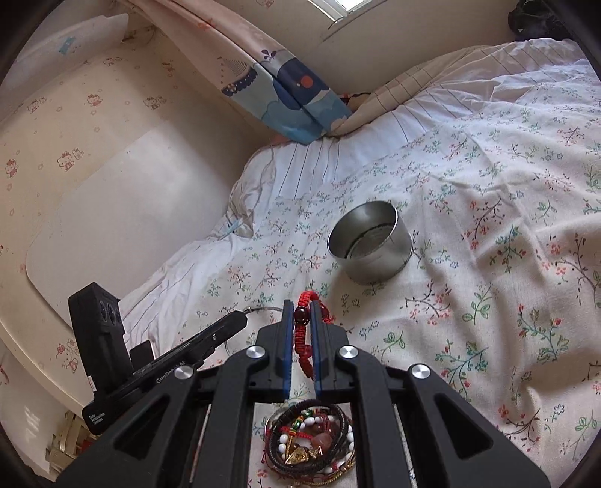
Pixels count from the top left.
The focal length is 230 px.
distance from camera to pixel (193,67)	920 millimetres
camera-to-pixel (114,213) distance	644 millimetres
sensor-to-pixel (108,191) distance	633 millimetres
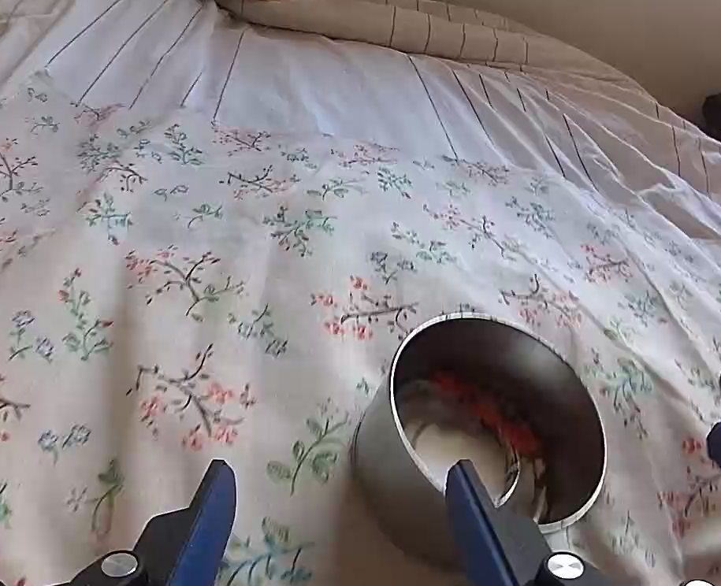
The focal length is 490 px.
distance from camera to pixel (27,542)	132 millimetres
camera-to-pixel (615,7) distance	781 millimetres
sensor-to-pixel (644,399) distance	236 millimetres
